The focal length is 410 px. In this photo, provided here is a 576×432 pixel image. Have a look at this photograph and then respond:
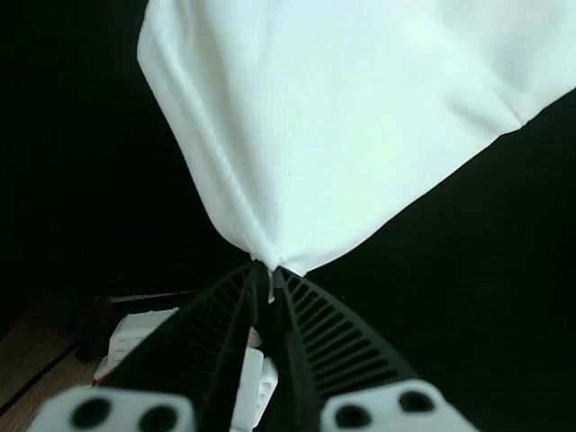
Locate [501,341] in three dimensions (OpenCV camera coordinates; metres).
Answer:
(0.127, 0.077, 0.239)

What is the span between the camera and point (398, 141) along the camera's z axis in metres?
0.173

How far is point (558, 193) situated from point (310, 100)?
0.129 meters

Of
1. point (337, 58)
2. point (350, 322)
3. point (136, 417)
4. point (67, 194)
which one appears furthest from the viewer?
point (67, 194)

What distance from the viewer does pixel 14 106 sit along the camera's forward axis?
186 millimetres

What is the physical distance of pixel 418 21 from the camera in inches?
6.03

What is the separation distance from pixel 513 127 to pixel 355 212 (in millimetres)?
76

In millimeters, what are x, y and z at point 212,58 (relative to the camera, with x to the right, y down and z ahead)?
(-25, -54, 147)

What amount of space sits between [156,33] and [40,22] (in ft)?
0.193

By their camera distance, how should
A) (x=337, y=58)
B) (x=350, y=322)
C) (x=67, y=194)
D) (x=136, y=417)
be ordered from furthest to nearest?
(x=67, y=194) > (x=337, y=58) > (x=350, y=322) > (x=136, y=417)

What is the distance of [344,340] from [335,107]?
0.095 meters

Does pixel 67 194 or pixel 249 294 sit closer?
pixel 249 294

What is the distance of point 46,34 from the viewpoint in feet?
0.559

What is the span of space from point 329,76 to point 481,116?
0.067 m

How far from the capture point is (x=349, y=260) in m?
0.218

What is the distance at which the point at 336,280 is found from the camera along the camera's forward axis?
224 mm

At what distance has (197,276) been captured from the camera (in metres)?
0.228

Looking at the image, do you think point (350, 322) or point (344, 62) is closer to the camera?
point (350, 322)

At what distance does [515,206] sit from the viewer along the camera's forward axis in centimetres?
19.7

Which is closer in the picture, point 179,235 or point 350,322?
point 350,322

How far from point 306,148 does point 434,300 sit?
0.126m

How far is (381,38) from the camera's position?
15.4cm

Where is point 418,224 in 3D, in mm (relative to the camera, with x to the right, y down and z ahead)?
(67, 8, 205)
